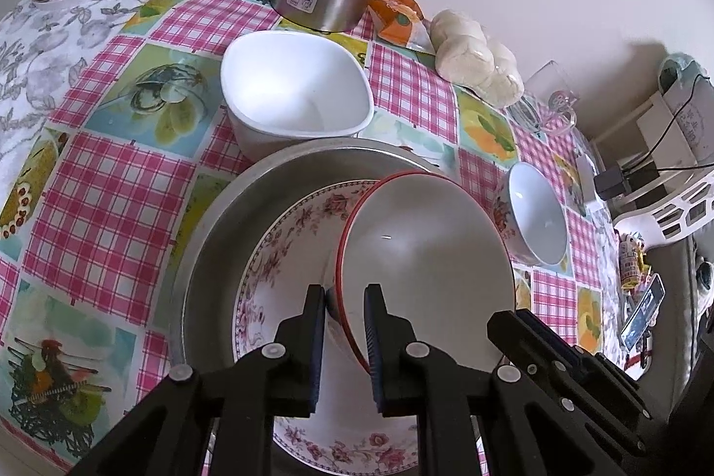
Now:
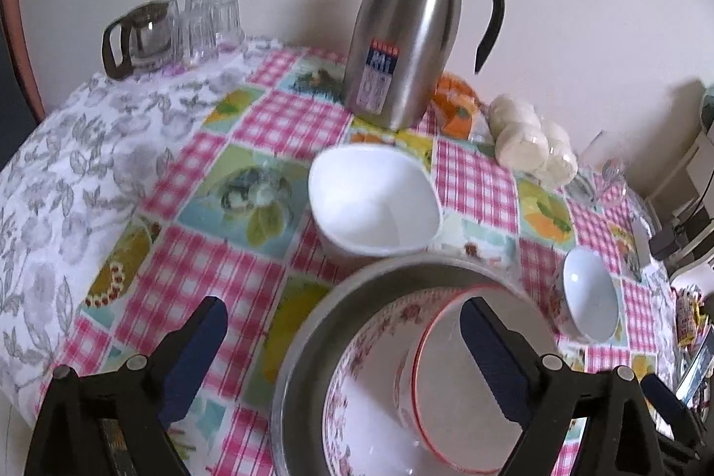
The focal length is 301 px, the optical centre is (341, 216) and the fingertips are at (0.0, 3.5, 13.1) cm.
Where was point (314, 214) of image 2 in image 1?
[227, 101]
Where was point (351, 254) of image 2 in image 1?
[266, 138]
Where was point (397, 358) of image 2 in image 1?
[321, 262]
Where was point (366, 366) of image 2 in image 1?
[284, 270]
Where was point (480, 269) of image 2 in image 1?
[416, 163]
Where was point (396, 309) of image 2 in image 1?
[317, 200]
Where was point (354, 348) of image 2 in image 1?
[266, 246]
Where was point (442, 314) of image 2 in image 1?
[370, 199]
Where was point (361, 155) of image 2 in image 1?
[284, 39]
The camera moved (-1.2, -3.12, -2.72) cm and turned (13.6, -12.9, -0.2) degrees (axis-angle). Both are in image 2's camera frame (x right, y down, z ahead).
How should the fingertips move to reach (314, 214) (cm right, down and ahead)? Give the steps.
Match in image 1: (227, 101)
Lens distortion: too large to triangulate
Depth by eye ≈ 21.6 cm
Right of the camera = (x - centre x) · depth / focal length = (314 - 341) · 21.6 / 301 = -1.9 cm
Down from the camera = (y - centre y) · depth / focal length = (214 - 216) · 21.6 / 301 = -0.1 cm
Offset = (right, down, depth) - fingertips = (-1.9, -0.1, 21.6) - (0.0, 3.5, 13.1) = (-1.9, -3.6, 8.5) cm
Between the fingers? no
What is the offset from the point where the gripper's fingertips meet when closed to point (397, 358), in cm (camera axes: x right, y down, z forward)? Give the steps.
Match in image 1: (321, 262)
Lens distortion: too large to triangulate
Depth by eye ≈ 19.3 cm
Right of the camera ≈ 3.9 cm
Down from the camera ≈ 10.0 cm
Offset = (right, down, depth) - fingertips = (3.9, 10.0, 19.3) - (0.0, 3.5, 13.1) = (3.9, 6.5, 6.2) cm
Between the fingers? no
